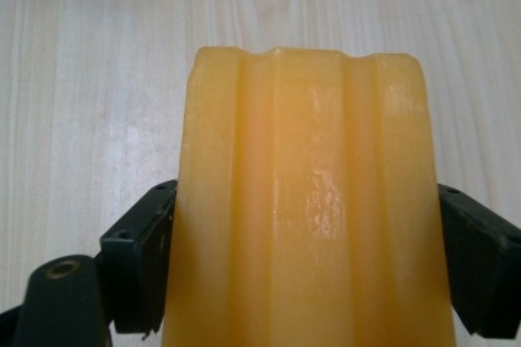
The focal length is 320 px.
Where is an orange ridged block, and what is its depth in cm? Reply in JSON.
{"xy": [307, 258], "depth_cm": 7.4}
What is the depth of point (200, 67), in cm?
8.7
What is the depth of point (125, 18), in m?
0.211
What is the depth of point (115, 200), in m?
0.187
